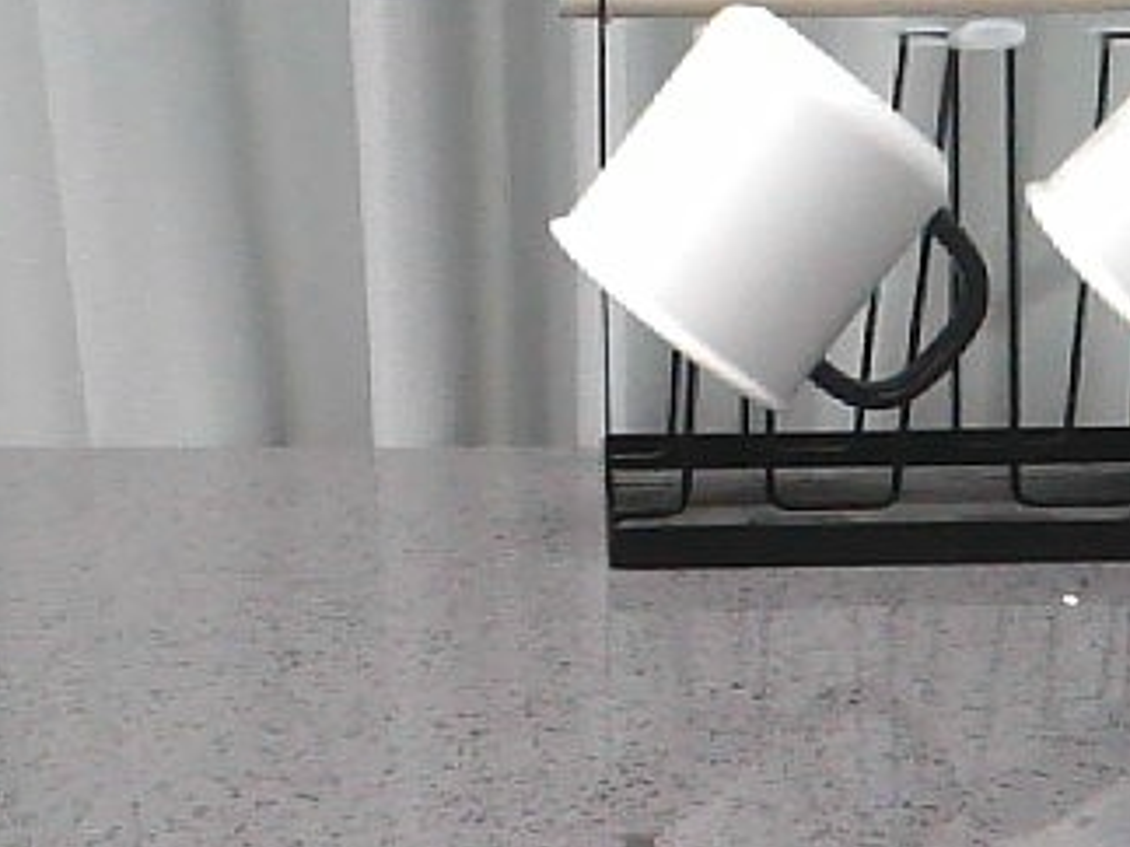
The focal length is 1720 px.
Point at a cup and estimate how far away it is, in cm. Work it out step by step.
Location: (750, 215)
Opposite edges: (640, 115), (953, 358)
Span in pixels = √((953 - 640)² + (358 - 115)²) = 396 px
Real span ≈ 12.2 cm
Distance = focal length · real span / span in pixels = 1720 · 12.2 / 396 = 53.0 cm
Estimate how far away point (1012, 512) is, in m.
0.575
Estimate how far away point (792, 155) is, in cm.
48.0
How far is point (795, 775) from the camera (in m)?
0.404
